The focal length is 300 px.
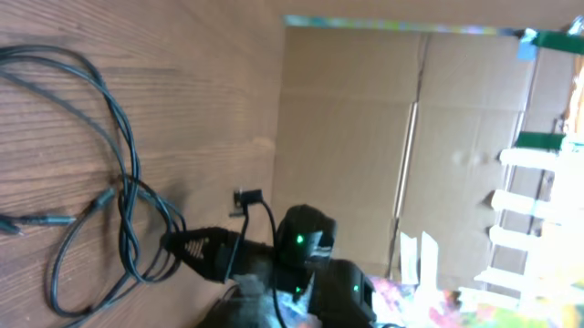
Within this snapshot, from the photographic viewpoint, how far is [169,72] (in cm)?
41.0

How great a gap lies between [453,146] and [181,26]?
0.841 meters

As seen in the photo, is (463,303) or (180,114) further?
(463,303)

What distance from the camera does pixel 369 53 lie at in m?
0.922

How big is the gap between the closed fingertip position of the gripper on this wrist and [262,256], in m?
0.317

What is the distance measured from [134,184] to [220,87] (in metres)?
0.278

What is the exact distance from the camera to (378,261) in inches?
39.79

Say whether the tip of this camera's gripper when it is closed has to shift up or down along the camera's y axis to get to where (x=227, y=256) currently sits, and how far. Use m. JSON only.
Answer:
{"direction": "down", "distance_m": 0.082}

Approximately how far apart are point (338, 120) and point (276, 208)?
36.8 cm

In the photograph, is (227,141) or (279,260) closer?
(279,260)

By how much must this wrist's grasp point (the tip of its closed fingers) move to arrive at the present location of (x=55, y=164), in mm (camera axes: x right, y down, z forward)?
(-215, -34, 171)

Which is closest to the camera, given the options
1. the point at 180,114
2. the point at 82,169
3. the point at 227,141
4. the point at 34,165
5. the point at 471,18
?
the point at 34,165

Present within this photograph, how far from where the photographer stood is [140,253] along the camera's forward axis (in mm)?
398

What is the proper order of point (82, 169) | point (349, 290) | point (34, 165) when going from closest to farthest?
point (34, 165), point (82, 169), point (349, 290)

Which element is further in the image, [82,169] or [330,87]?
[330,87]

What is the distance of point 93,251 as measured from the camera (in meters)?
0.320

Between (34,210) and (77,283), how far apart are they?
99mm

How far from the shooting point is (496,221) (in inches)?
36.66

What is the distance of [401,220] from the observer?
3.208 ft

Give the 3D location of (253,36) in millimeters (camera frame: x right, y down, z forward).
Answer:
(-94, -302, 698)

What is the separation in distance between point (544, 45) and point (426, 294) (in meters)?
0.844

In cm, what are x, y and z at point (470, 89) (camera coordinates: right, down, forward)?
(53.7, -22.7, 89.0)

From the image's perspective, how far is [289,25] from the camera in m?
0.951

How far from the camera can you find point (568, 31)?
82.4cm

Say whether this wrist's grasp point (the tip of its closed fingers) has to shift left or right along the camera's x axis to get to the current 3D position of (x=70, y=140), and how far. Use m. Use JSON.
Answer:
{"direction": "left", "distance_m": 0.209}

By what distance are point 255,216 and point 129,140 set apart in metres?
0.576

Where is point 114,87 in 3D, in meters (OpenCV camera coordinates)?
(-0.195, -0.085, 0.322)
